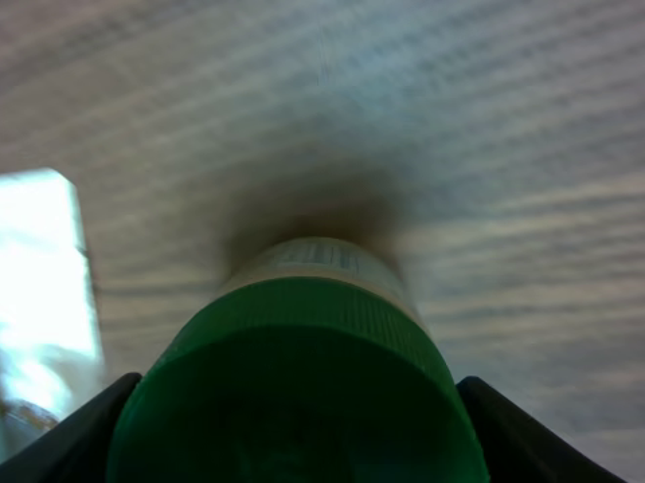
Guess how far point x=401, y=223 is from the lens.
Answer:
14.9 centimetres.
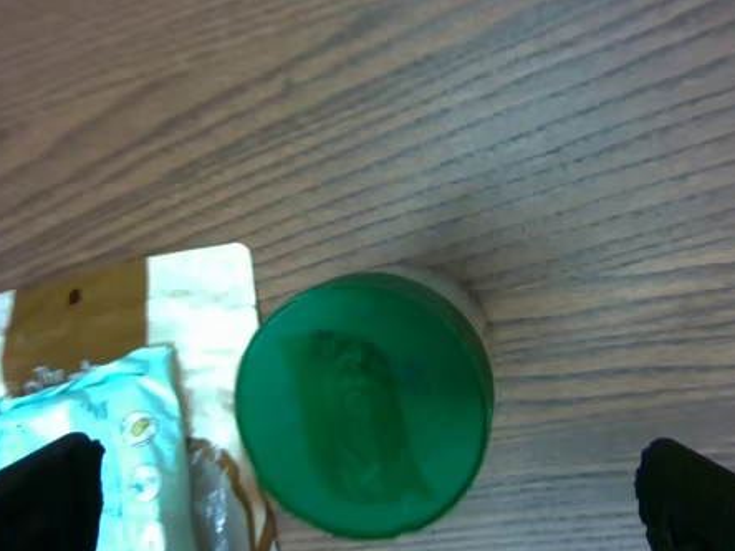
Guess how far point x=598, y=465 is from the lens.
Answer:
20.0 centimetres.
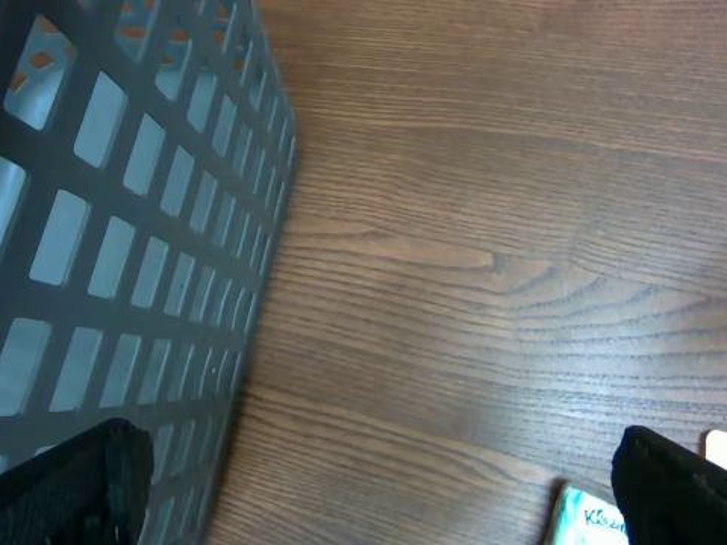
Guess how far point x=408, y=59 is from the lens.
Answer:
37.2 centimetres.
